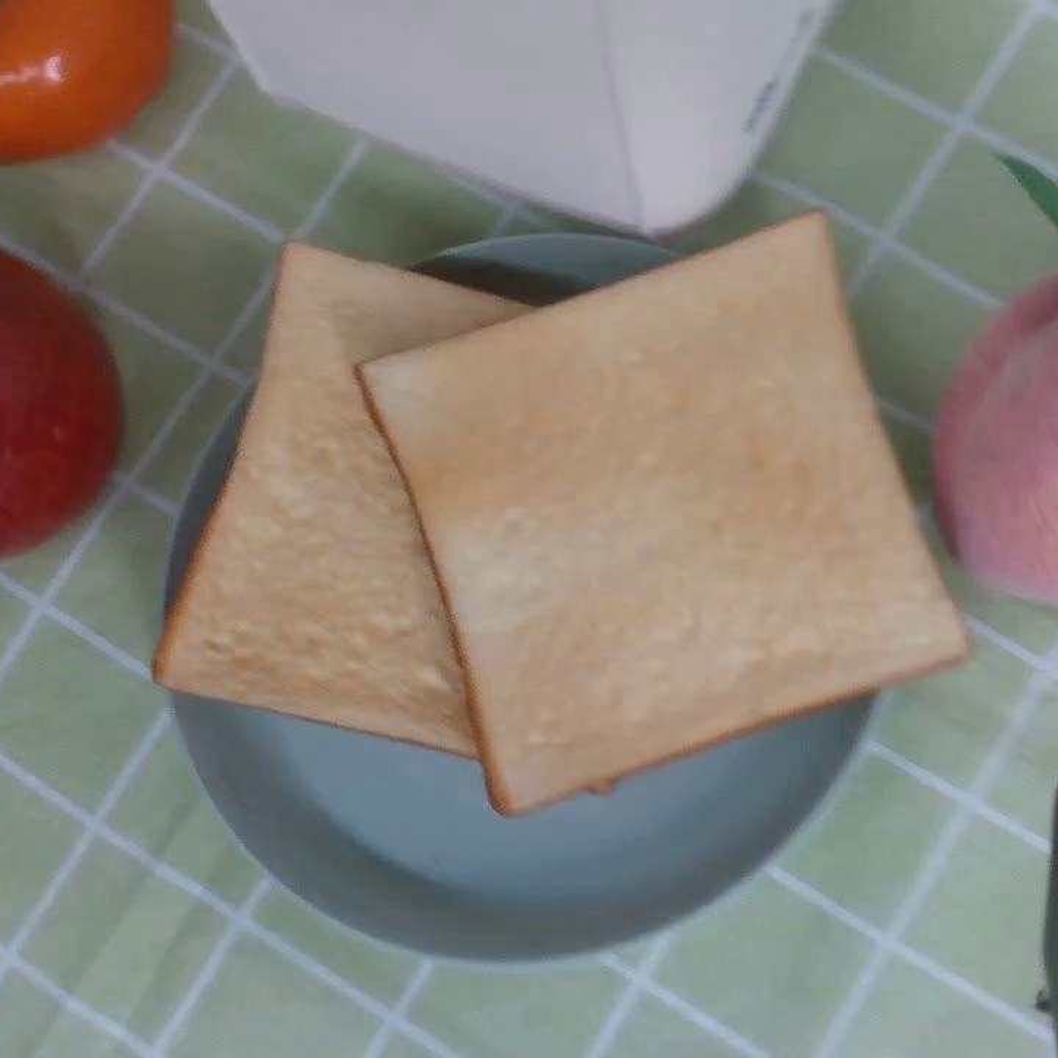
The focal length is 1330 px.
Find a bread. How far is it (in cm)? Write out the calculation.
Pixel: (686, 567)
Edge pixels: (444, 588), (886, 441)
Size in the image = sqrt((886 - 444)^2 + (588 - 441)^2) = 466 px
Actual size ≈ 10.8 cm
Depth = focal length * actual size / size in the image = 1330 * 10.8 / 466 = 30.8 cm
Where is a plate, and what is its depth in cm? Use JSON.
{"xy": [353, 810], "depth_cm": 34.9}
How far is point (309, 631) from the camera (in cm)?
33.0
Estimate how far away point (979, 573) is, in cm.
30.2
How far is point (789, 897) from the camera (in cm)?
33.5
